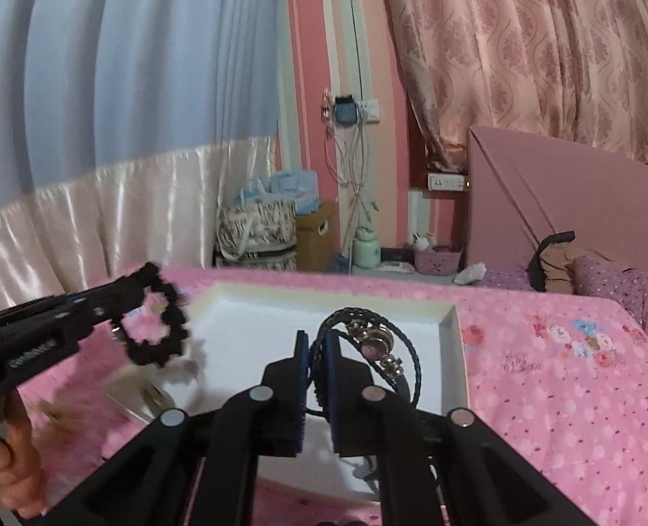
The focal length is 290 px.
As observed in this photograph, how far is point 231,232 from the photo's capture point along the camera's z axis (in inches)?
32.26

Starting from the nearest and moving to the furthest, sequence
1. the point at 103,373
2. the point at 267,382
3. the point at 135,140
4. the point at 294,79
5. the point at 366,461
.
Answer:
1. the point at 267,382
2. the point at 366,461
3. the point at 103,373
4. the point at 135,140
5. the point at 294,79

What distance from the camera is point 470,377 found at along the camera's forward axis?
9.79 inches

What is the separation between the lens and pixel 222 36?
0.57 m

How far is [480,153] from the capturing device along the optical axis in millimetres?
869

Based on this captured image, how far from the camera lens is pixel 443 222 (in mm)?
1096

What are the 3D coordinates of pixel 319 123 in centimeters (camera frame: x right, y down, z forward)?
(-1.4, -55.6, 106.4)

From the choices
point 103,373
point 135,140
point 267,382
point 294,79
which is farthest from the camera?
point 294,79

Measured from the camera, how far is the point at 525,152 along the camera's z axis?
0.82 meters

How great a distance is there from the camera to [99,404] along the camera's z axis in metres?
0.22

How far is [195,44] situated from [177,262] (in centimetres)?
59.3

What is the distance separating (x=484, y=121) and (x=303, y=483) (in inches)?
45.84

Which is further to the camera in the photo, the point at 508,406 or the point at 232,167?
the point at 232,167

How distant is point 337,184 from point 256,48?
25.83 inches

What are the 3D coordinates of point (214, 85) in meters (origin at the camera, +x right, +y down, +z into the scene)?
(-0.277, -0.458, 0.604)

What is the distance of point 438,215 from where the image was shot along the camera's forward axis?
1.09 metres

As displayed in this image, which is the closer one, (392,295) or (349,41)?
(392,295)

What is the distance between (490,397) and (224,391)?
10.35 inches

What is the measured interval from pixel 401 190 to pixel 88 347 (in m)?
1.10

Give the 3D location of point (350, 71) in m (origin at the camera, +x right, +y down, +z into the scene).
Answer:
(0.109, -0.737, 0.939)

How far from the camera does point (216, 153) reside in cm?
67.5

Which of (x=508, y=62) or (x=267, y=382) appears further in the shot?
(x=508, y=62)

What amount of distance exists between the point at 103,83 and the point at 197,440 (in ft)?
2.17
